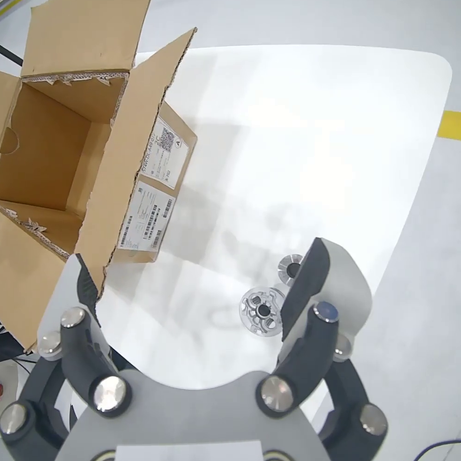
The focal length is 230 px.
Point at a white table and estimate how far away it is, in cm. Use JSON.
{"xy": [308, 125], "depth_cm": 31.1}
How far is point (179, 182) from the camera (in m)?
0.392
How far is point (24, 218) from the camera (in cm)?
36.3
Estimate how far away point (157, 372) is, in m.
0.396
